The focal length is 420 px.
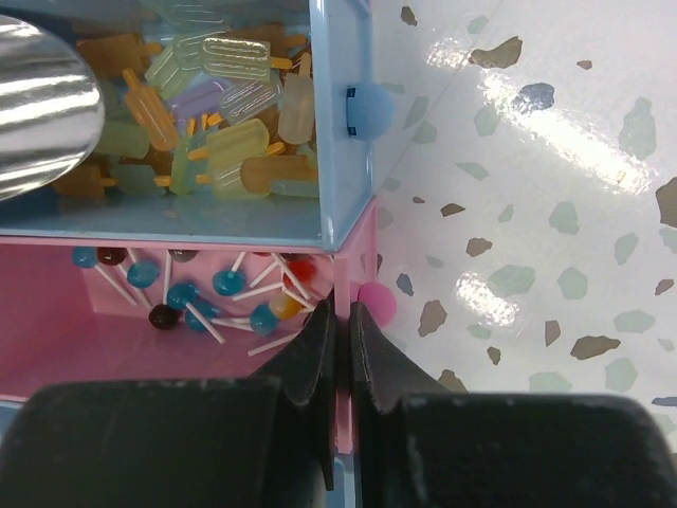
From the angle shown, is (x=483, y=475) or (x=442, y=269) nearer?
(x=483, y=475)

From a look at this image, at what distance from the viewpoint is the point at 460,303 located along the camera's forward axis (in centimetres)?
19.7

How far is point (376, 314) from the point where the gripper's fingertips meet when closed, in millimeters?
18

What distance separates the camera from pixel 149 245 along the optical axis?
13.0 centimetres

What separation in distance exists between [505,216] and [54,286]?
22.1cm

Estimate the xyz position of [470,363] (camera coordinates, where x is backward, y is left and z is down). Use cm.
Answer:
(-20.7, -6.1, 5.1)

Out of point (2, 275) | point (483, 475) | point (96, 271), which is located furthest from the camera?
point (96, 271)

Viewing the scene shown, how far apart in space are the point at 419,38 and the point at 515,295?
11.7 cm

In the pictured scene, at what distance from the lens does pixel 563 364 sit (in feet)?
0.64

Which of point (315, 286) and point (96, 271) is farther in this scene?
point (96, 271)

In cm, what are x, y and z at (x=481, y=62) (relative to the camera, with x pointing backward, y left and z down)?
(-16.0, -5.2, -7.7)

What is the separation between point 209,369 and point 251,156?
0.321 ft

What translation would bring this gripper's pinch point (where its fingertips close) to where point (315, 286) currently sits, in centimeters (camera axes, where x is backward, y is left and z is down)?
(-4.9, 1.3, -0.6)

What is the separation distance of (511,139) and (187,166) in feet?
0.45

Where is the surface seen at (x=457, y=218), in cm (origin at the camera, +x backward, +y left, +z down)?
(-18.3, -4.9, -1.8)

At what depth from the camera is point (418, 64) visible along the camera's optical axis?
0.541 feet

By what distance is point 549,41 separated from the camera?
0.501 feet

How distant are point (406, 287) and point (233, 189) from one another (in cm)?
9.1

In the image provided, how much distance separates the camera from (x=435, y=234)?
18.8 cm

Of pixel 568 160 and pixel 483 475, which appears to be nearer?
pixel 483 475

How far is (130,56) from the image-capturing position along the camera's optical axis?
17.6 centimetres

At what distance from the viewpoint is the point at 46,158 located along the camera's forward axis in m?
0.15

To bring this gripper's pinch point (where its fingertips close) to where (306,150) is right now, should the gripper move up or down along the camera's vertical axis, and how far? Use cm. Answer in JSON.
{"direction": "up", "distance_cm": 6.3}

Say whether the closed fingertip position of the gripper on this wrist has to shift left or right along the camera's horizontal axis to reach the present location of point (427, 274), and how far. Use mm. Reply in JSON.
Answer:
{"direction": "right", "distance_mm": 39}

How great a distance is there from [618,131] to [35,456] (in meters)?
0.19

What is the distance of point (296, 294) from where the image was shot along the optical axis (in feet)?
0.66

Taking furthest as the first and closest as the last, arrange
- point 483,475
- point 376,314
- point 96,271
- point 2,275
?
point 96,271 > point 2,275 > point 376,314 > point 483,475
